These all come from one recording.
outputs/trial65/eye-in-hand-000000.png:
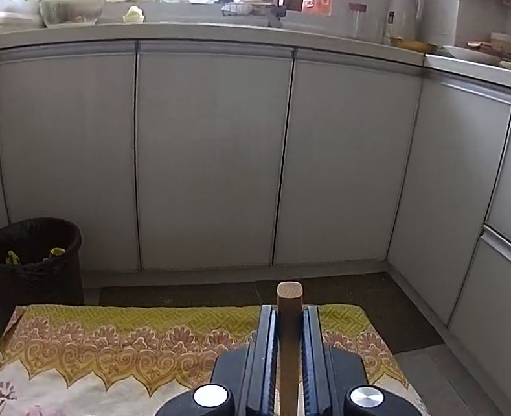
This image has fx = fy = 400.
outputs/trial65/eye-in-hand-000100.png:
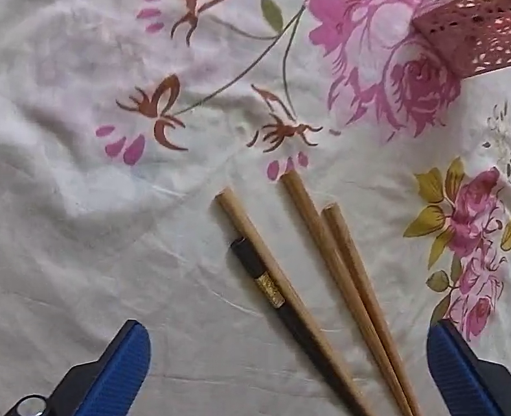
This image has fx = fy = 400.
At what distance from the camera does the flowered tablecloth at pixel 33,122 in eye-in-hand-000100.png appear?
about 156 millimetres
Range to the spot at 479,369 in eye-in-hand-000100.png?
about 79 millimetres
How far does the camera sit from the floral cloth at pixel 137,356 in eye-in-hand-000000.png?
about 527 millimetres
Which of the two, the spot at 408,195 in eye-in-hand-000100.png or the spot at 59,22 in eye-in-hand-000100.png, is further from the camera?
the spot at 408,195 in eye-in-hand-000100.png
